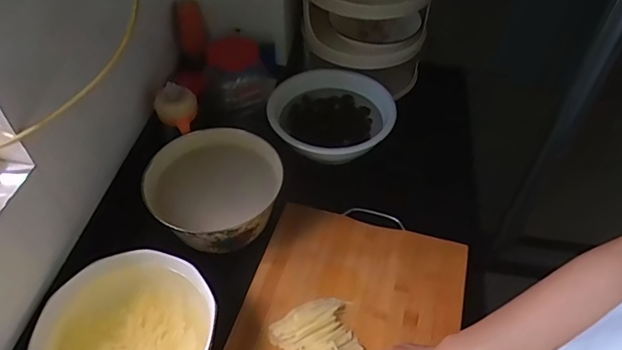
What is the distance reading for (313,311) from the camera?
651 mm

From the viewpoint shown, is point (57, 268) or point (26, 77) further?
point (57, 268)

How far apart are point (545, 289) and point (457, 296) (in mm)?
252

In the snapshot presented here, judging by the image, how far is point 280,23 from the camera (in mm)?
875

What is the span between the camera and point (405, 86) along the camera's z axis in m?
1.119

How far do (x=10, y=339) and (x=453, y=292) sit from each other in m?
0.601

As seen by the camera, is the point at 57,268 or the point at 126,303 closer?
the point at 126,303

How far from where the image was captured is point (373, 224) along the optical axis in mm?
779

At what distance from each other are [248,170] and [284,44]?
0.283 metres

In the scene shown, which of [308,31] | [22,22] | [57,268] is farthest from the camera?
[308,31]

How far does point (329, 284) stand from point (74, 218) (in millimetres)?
380

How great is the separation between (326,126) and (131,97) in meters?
0.372

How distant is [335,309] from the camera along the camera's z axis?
0.655 meters

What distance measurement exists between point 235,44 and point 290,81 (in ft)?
0.420

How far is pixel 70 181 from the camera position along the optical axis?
2.281 ft

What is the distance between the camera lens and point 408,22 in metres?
0.909

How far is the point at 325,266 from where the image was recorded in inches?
28.36

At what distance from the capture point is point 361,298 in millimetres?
678

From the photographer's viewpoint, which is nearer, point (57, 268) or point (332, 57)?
point (57, 268)

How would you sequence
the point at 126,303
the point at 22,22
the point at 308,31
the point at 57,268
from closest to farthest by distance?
the point at 22,22 < the point at 126,303 < the point at 57,268 < the point at 308,31

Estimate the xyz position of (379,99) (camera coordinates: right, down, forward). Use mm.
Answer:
(130, -142, 925)

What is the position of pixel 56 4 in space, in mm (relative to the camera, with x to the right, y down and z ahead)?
(-285, -191, 547)

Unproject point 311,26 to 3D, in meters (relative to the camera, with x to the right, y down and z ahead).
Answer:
(0.001, -0.276, 0.907)
